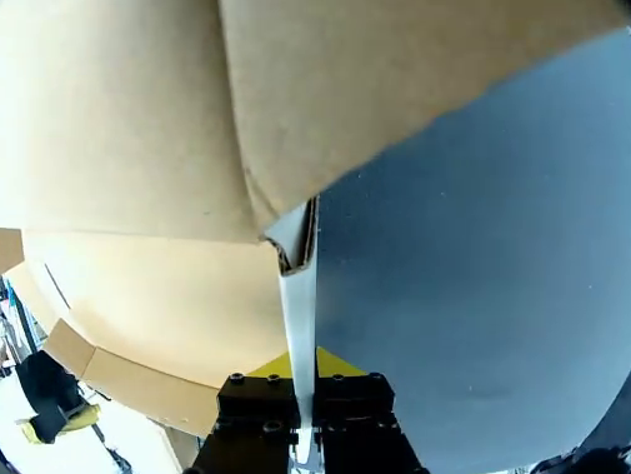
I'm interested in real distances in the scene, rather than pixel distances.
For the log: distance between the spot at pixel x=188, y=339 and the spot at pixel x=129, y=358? 81 millimeters
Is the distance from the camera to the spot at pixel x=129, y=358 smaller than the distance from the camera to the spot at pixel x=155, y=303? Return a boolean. False
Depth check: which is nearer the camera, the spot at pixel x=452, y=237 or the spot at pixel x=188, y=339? The spot at pixel x=188, y=339
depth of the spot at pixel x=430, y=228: 164 millimeters
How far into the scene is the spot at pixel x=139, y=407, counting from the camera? 113 millimeters
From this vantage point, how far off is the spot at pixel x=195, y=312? 108 millimeters
